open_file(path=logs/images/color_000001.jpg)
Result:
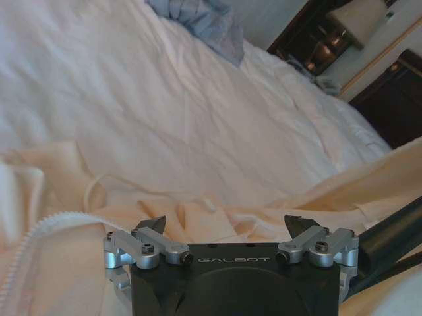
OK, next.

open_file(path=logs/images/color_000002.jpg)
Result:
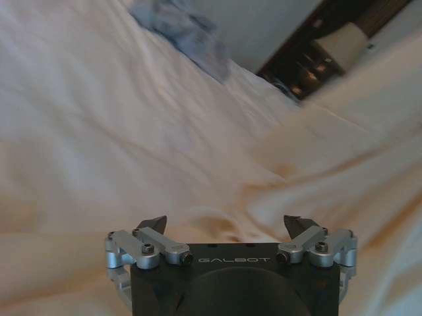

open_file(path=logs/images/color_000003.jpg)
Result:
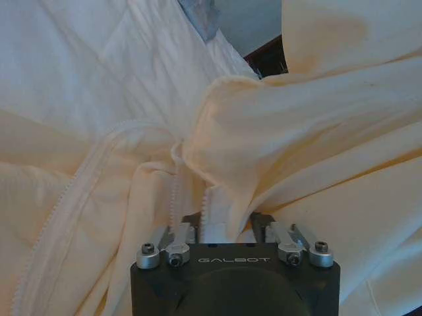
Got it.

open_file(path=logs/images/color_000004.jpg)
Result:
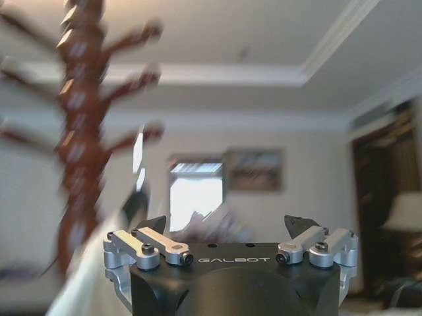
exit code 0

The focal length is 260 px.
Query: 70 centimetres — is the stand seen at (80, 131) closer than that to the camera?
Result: Yep.
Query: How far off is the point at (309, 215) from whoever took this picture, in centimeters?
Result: ~352.7 centimetres.
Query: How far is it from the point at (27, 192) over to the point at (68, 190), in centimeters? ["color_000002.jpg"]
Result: ~3.7 centimetres.
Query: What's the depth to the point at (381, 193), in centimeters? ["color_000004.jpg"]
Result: ~342.6 centimetres.
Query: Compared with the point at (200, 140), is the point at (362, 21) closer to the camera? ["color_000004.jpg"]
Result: Yep.
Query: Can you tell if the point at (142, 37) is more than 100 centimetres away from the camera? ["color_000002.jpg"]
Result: Nope.
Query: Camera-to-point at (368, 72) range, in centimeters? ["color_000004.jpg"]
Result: ~255.8 centimetres.
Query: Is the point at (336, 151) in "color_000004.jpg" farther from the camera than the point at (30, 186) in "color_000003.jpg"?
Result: Yep.
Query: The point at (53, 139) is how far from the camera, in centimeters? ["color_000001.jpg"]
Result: ~28.9 centimetres.
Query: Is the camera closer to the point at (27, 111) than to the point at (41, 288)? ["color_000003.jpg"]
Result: Nope.
